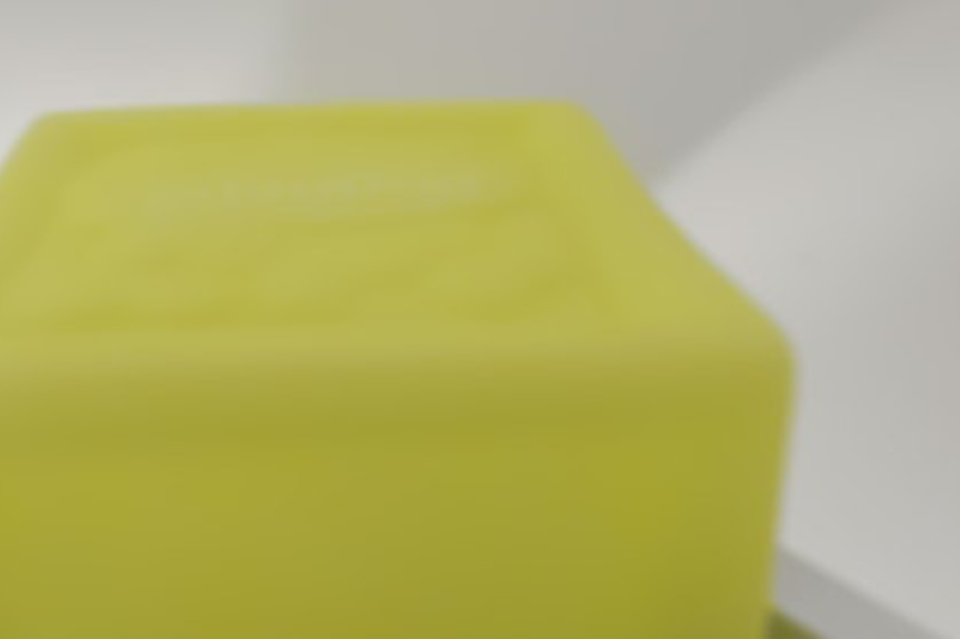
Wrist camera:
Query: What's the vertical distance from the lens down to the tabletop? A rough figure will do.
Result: The camera is at 7 in.
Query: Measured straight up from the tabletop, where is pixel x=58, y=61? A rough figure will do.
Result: Its height is 0 in.
